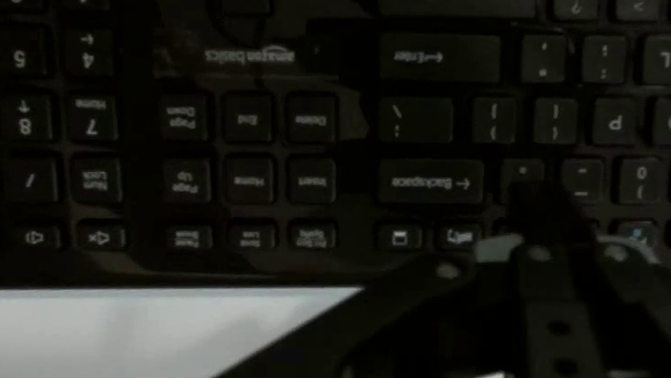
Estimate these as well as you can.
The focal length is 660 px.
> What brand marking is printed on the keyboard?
The keyboard is marked with the words "amazon basics", which appear upside down.
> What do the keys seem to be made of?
The keys seem to be made of plastic.
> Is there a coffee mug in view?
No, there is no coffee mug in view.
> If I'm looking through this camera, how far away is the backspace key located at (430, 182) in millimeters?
203
